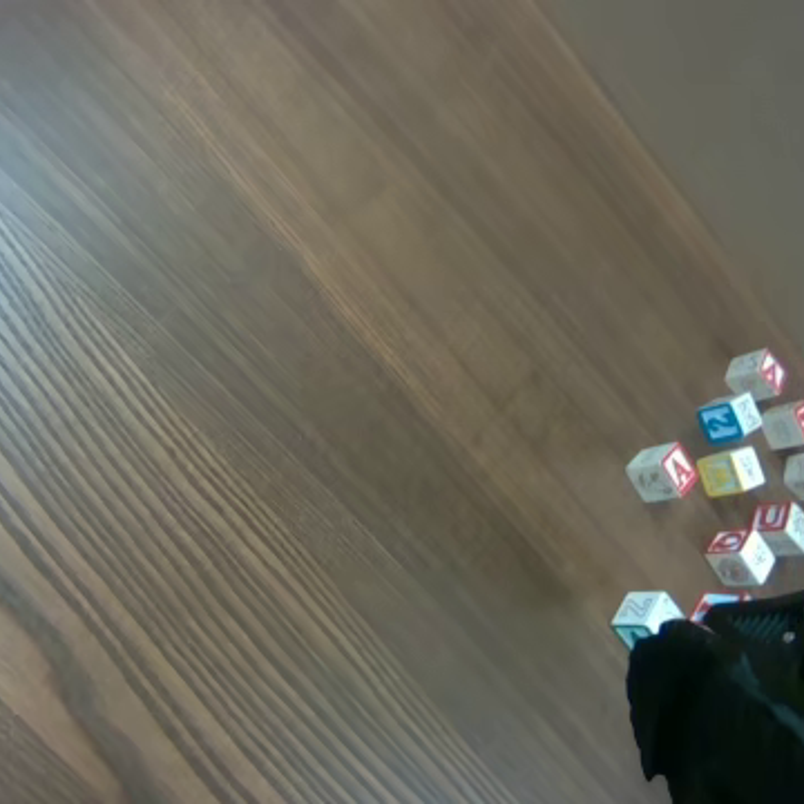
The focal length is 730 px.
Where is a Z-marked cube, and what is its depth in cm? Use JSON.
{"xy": [662, 470], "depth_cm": 50.0}
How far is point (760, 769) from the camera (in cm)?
7.4
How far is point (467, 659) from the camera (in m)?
0.42
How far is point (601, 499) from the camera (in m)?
0.50
